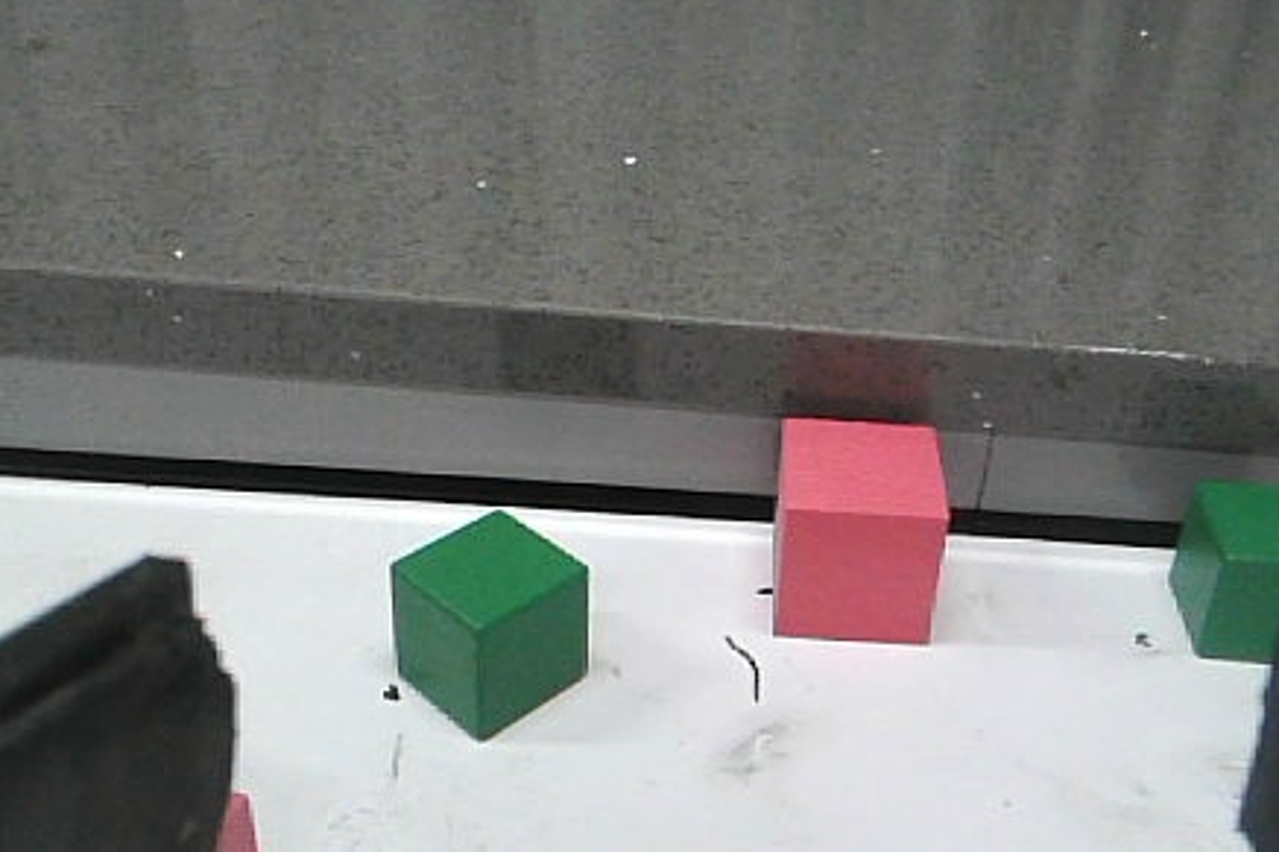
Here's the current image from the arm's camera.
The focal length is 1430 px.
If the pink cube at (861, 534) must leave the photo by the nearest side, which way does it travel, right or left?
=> right
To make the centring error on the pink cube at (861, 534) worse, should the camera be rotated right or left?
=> left
